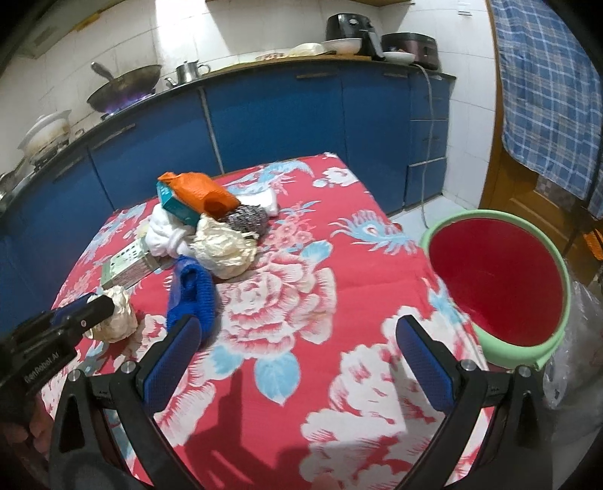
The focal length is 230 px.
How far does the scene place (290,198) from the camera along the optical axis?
0.32 meters

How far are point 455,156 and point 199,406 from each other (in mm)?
1528

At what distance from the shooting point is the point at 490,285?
12.61 inches

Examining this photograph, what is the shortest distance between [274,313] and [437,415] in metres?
0.14

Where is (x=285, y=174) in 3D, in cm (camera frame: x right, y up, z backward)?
(-2.7, 13.4, -39.4)

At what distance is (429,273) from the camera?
181 mm

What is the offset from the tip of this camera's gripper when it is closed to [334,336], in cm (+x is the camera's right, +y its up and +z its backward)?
(2.3, -2.6, -2.9)

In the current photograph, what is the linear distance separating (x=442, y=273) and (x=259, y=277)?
0.32 meters

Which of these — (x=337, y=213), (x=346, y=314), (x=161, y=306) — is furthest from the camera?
(x=337, y=213)

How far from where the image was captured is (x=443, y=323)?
0.14 metres

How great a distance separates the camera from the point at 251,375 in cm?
14.3

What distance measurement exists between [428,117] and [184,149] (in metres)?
1.10

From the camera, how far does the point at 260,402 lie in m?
0.13

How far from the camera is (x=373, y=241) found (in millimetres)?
230

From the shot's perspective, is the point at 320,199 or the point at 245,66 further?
the point at 245,66

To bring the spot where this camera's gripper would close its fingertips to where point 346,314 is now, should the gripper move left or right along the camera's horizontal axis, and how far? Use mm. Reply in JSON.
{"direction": "right", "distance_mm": 34}

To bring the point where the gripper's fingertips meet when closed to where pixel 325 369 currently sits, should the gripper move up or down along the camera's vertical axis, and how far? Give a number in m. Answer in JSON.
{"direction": "down", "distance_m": 0.043}

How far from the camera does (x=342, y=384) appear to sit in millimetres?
130

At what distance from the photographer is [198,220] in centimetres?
23.8

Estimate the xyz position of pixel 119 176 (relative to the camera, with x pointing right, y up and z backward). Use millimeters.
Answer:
(-539, 218, -509)

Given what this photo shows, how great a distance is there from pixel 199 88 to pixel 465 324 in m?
0.75

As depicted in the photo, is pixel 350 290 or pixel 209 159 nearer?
pixel 350 290

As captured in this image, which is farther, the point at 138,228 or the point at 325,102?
the point at 325,102

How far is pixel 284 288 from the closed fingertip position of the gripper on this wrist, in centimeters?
6.9

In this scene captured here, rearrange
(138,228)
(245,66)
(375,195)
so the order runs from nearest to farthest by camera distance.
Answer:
(138,228) < (245,66) < (375,195)

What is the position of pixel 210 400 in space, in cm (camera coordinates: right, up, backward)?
(-6.3, -10.6, -12.9)

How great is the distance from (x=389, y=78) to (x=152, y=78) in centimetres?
92.2
